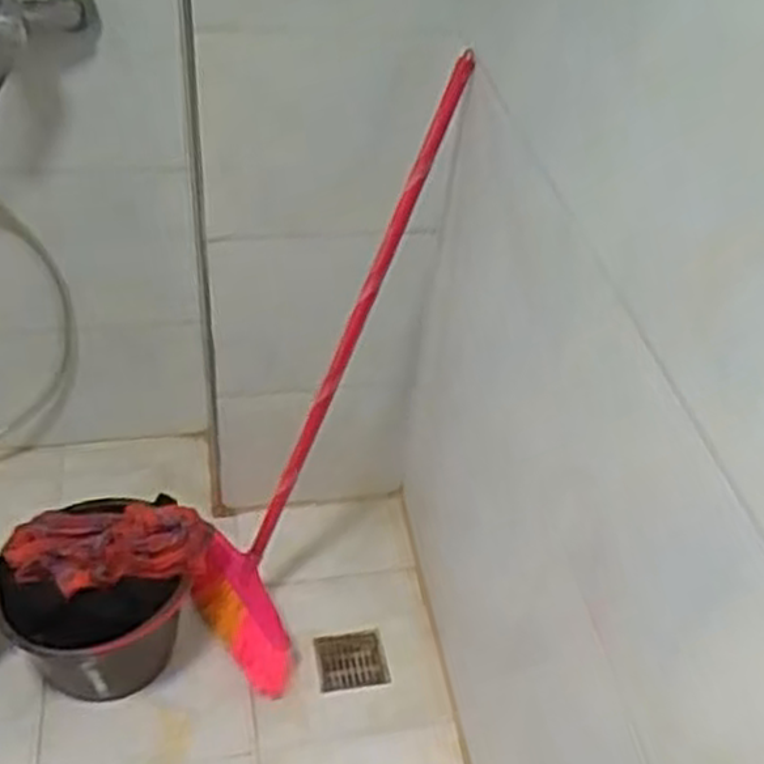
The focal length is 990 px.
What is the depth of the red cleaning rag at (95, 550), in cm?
139.9
